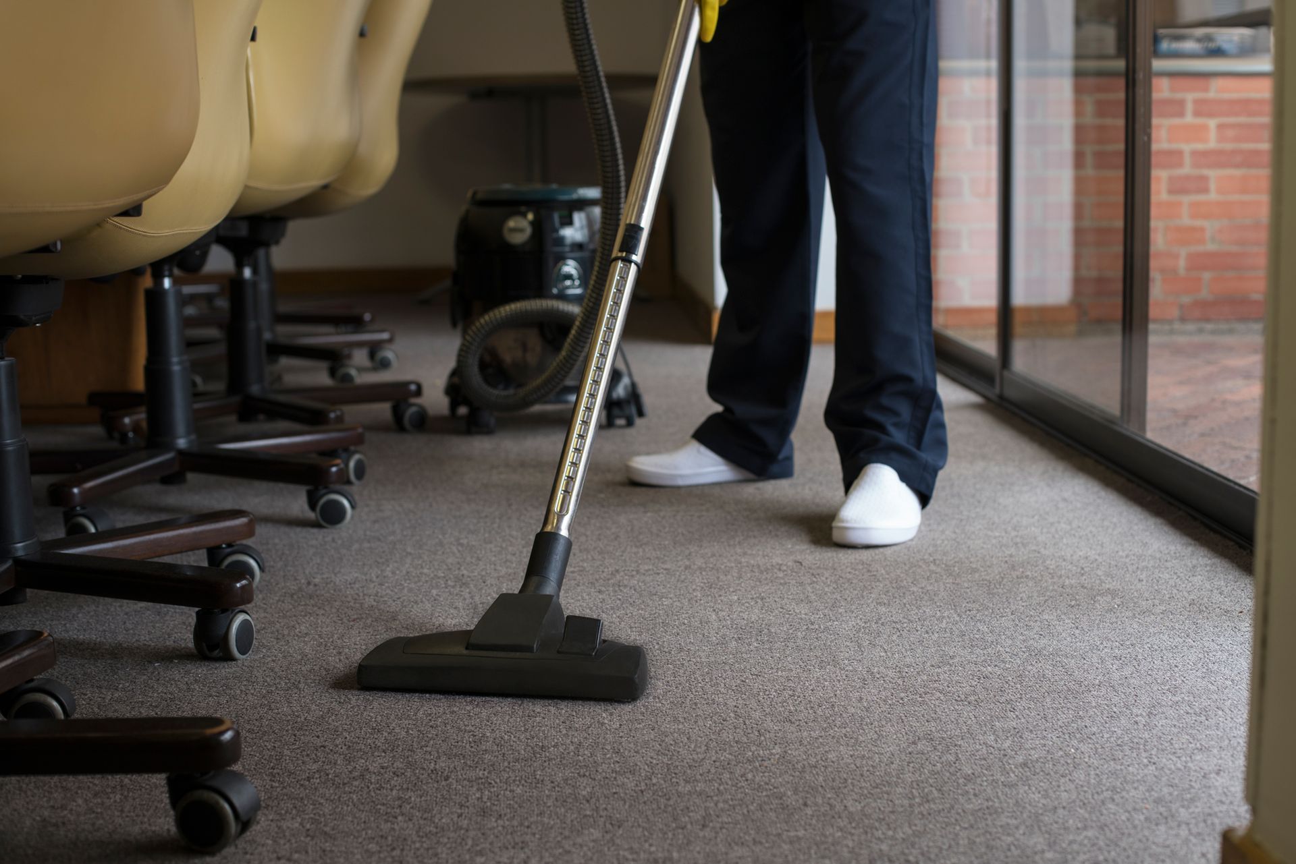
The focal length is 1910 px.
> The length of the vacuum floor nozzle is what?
End to end, the vacuum floor nozzle spans about 0.29 m.
